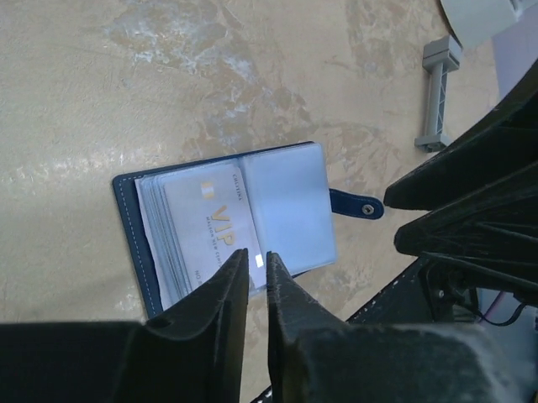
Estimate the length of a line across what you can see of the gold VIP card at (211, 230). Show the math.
Actual span ≈ 5.2 cm
Opposite edges: (178, 239), (252, 221)
Span in pixels = √((252 - 178)² + (239 - 221)²) = 76 px
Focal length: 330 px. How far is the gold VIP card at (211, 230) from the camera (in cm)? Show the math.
Distance from the camera = focal length · actual span / span in pixels = 330 · 5.2 / 76 = 22.6 cm
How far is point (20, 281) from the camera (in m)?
0.161
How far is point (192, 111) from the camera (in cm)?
21.9
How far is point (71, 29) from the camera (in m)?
0.177
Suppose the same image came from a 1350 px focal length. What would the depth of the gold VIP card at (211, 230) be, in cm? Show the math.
Distance from the camera = focal length · actual span / span in pixels = 1350 · 5.2 / 76 = 92.4 cm
